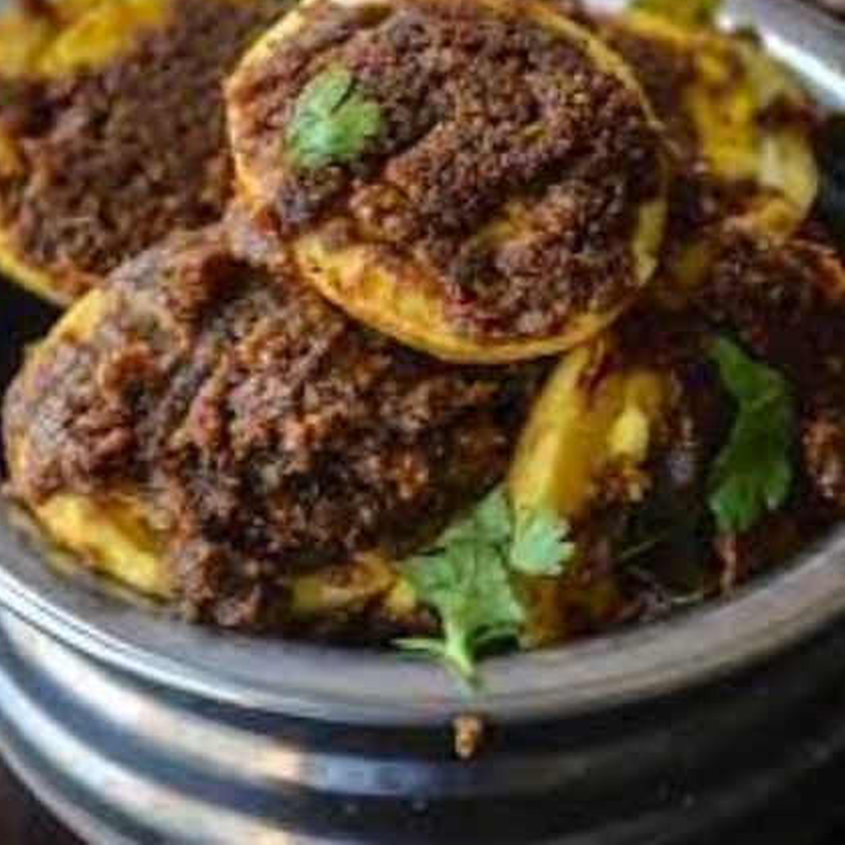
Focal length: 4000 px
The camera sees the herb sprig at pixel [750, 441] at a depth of 49 cm.
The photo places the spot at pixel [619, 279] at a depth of 48 cm.
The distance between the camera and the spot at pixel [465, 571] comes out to 48 cm.
